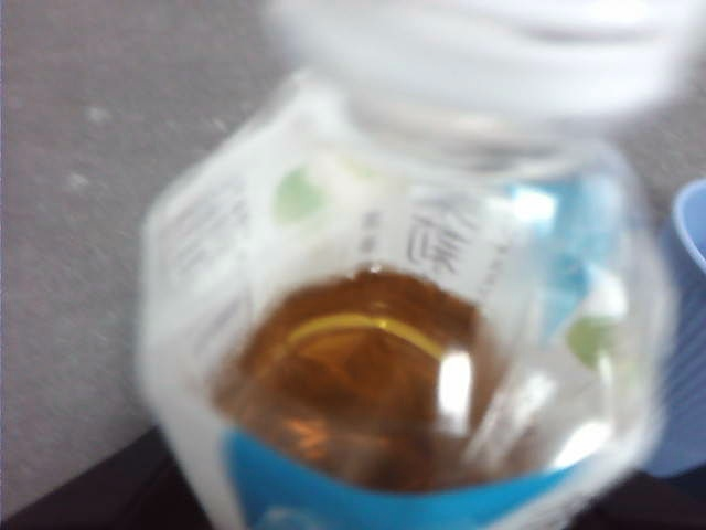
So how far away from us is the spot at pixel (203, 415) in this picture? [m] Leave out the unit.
0.105
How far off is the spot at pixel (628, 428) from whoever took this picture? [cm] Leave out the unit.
23.0
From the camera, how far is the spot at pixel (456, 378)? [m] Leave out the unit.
0.200
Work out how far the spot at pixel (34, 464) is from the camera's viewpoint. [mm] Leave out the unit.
197
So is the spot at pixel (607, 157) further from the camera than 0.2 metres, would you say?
Yes
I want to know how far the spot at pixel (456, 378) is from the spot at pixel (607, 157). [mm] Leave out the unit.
289
